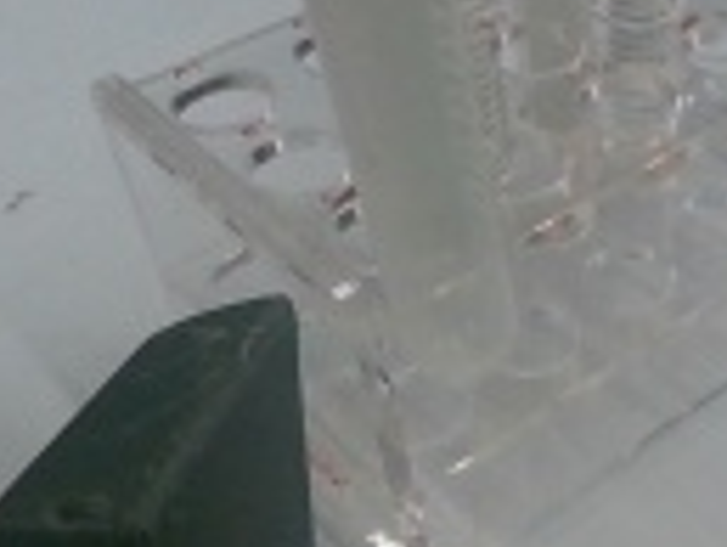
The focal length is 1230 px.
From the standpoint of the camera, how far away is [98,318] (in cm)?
28.8

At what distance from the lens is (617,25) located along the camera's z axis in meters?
0.22

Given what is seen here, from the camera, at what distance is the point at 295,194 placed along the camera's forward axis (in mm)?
199

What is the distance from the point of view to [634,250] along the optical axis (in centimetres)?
22.5

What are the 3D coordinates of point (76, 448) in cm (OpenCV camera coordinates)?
(-1.8, 1.1, 8.2)

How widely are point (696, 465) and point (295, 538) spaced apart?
0.15m

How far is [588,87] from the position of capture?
21.0 centimetres

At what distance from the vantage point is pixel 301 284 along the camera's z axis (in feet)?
0.60

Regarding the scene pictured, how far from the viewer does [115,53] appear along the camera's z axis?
37.5cm

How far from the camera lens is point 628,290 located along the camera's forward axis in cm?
22.7

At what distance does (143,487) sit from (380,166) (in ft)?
0.22

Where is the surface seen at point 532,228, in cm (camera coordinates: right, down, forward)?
(2.6, -0.7, 18.5)

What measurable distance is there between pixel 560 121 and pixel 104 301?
0.13 metres

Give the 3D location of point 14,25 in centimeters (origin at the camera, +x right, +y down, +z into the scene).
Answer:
(-10.0, -7.2, 39.5)

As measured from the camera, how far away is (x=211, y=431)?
3.28 inches
